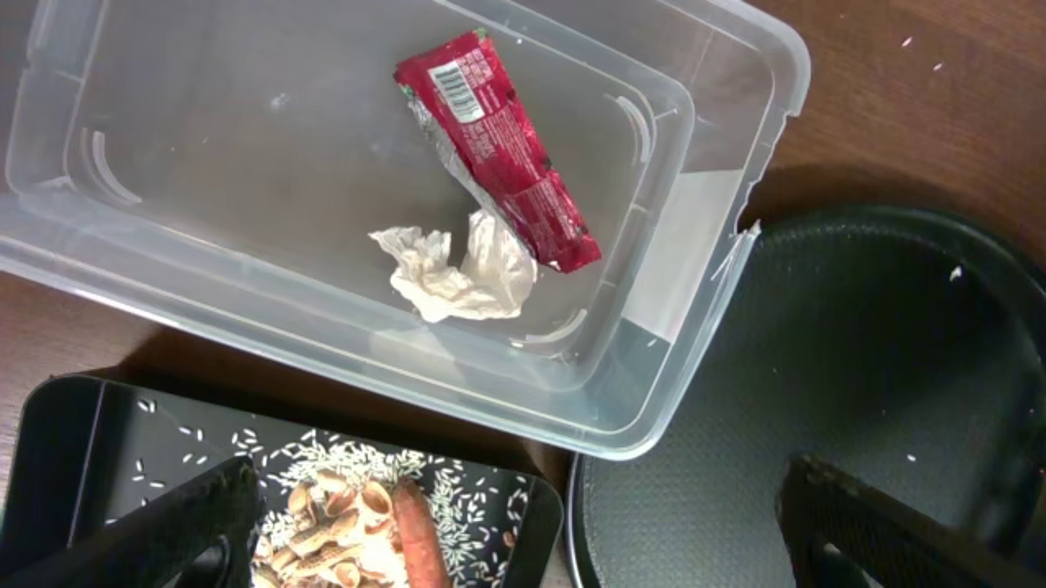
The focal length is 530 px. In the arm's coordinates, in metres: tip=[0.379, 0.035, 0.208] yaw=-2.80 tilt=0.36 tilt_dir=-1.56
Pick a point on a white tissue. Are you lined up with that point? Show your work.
White tissue: at (478, 293)
Where the gripper would land: (480, 319)
Gap right in the picture ≈ -0.001 m
Gap up in the picture ≈ 0.014 m
Picture right, in the arm's axes = (cos(yaw), sin(yaw)) = (cos(-2.80), sin(-2.80)) = (-0.942, -0.335)
Picture up, in the arm's axes = (-sin(yaw), cos(yaw)) = (0.335, -0.942)
Move = gap right × picture right + gap up × picture up = -0.001 × (-0.942, -0.335) + 0.014 × (0.335, -0.942) = (0.006, -0.013) m
New position = tip + move = (0.379, 0.035) + (0.006, -0.013) = (0.385, 0.022) m
Length of the move = √(0.006² + (-0.013)²) = 0.014 m
Lined up (within 0.02 m)? 0.014 < 0.02, so yes
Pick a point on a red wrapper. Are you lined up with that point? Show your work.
Red wrapper: at (451, 79)
Where the gripper would land: (480, 319)
Gap right in the picture ≈ -0.015 m
Gap up in the picture ≈ 0.123 m
Picture right, in the arm's axes = (cos(yaw), sin(yaw)) = (cos(-2.80), sin(-2.80)) = (-0.942, -0.335)
Picture up, in the arm's axes = (-sin(yaw), cos(yaw)) = (0.335, -0.942)
Move = gap right × picture right + gap up × picture up = -0.015 × (-0.942, -0.335) + 0.123 × (0.335, -0.942) = (0.055, -0.111) m
New position = tip + move = (0.379, 0.035) + (0.055, -0.111) = (0.434, -0.076) m
Length of the move = √(0.055² + (-0.111)²) = 0.124 m
Lined up (within 0.02 m)? 0.124 ≥ 0.02, so no
